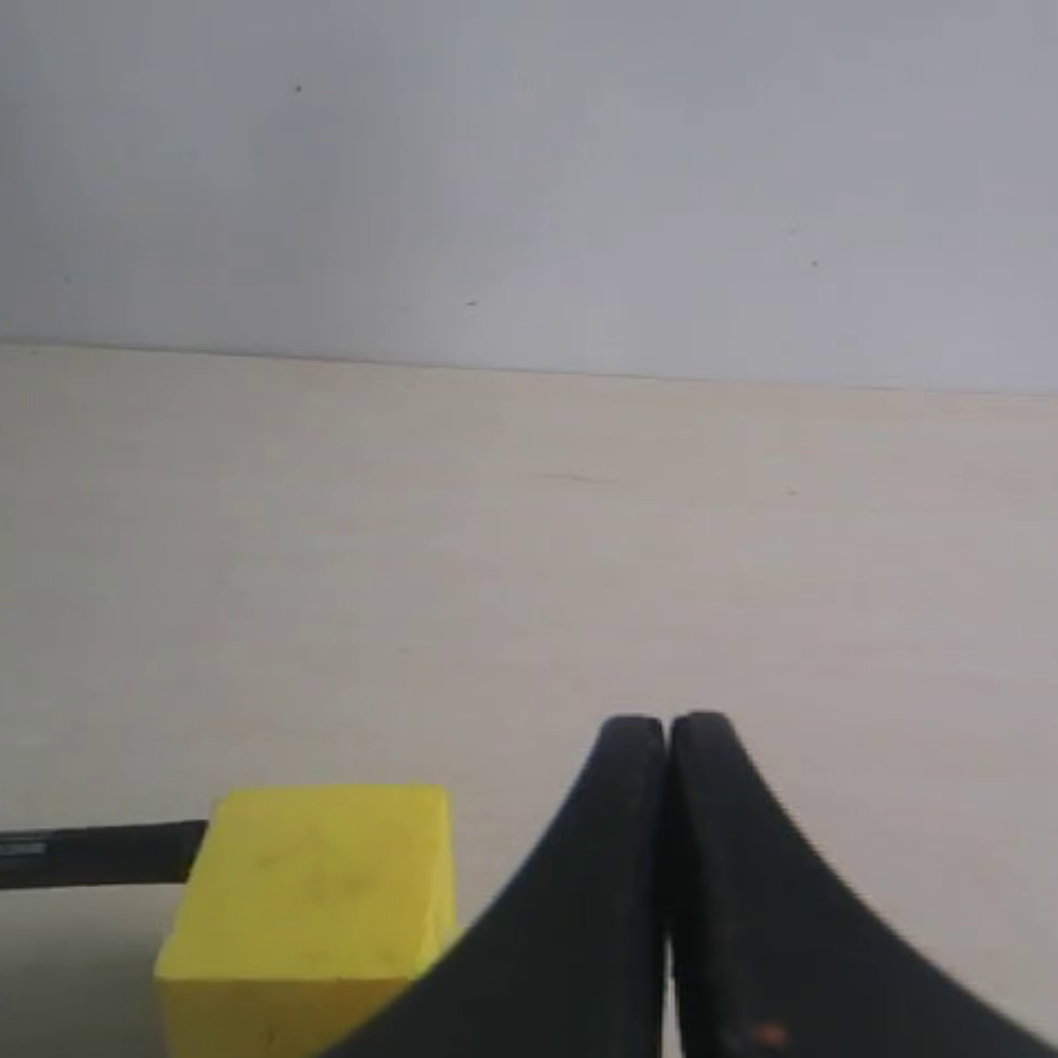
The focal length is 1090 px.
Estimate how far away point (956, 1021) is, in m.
0.065
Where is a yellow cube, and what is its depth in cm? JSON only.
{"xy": [312, 903], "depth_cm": 23.2}
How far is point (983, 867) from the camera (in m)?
0.343
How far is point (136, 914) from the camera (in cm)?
30.9
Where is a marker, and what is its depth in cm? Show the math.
Location: (67, 851)
Endpoints: (74, 829), (77, 887)
Size in the image = √((77 - 74)² + (887 - 829)²) = 58 px
Physical size ≈ 1.3 cm
Distance from the camera = focal length · physical size / size in the image = 1090 · 1.3 / 58 = 24.4 cm
